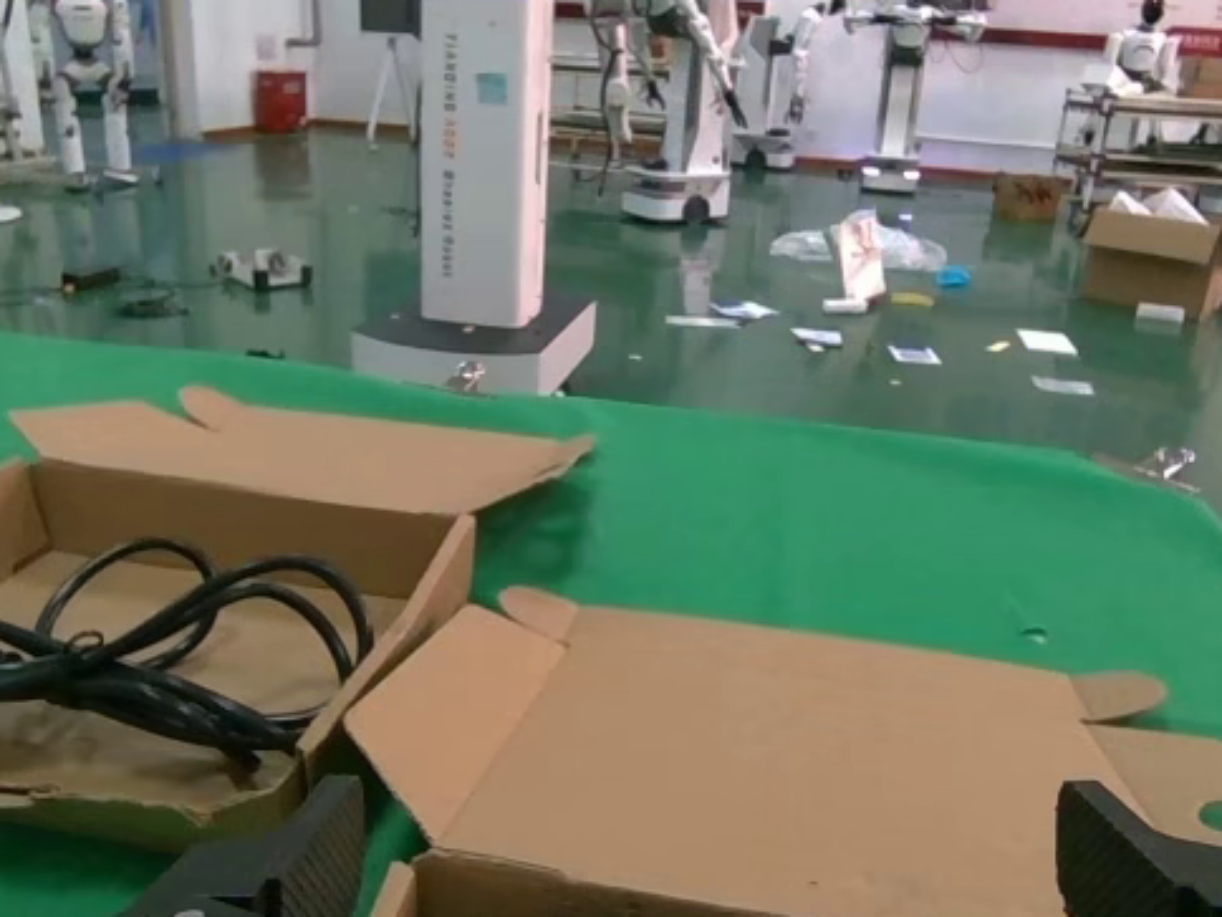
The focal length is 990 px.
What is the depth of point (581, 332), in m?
2.955
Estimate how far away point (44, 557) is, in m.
0.527
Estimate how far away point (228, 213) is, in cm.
533.8
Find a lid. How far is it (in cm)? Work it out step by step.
Pixel: (306, 455)
Edge pixels: (14, 412), (542, 481)
Size in pixels = √((542 − 14)² + (481 − 412)²) = 532 px
True size ≈ 31.3 cm
Depth = focal length × true size / size in pixels = 990 × 31.3 / 532 = 58.2 cm
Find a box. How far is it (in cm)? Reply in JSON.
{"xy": [238, 481], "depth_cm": 52.2}
